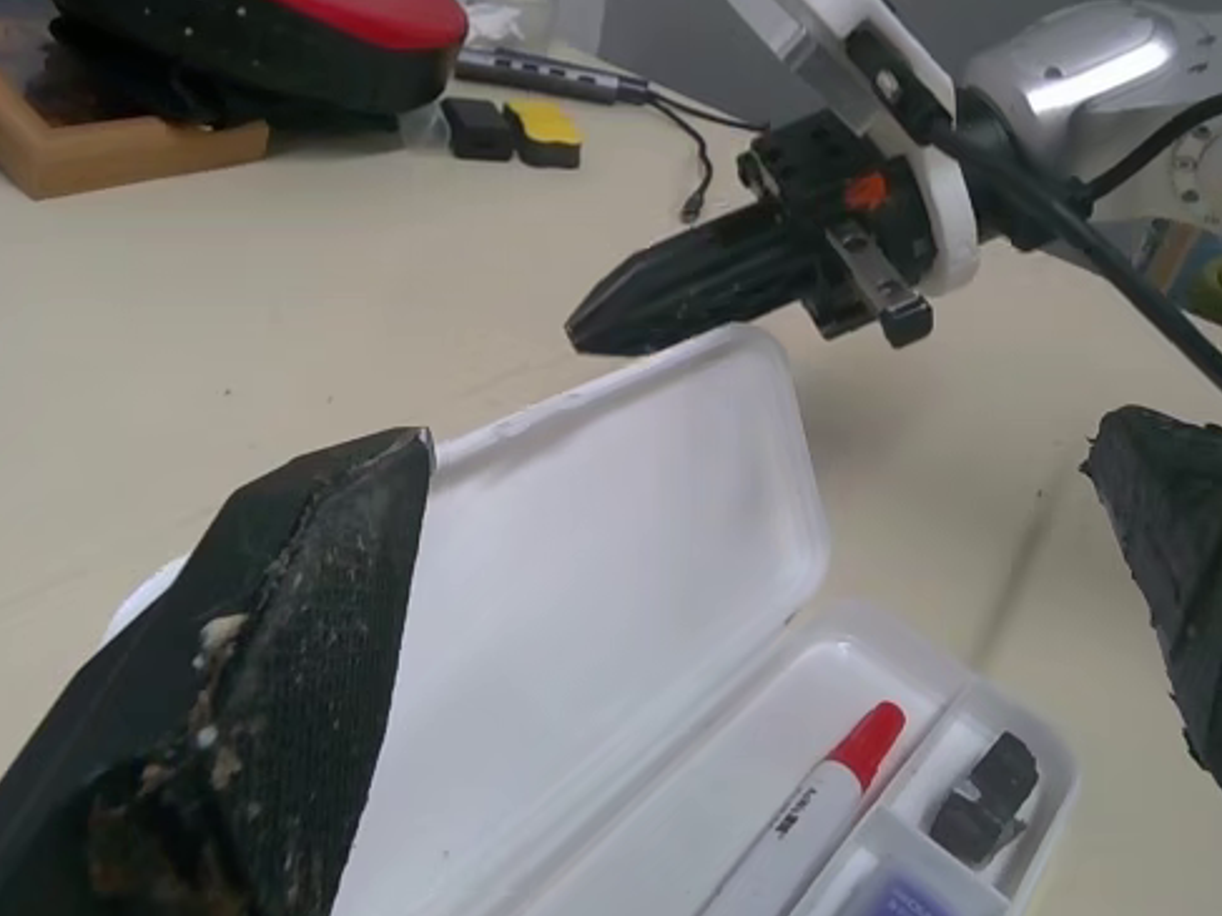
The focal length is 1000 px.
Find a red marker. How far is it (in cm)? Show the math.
Location: (771, 877)
Edges: (766, 830), (817, 871)
Size in pixels = √((817 − 766)² + (871 − 830)²) = 65 px
Real size ≈ 1.6 cm
Distance from the camera = focal length × real size ÷ size in pixels = 1000 × 1.6 ÷ 65 = 24.6 cm
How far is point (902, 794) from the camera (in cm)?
28.3
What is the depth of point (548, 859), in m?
0.241
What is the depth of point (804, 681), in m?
0.316
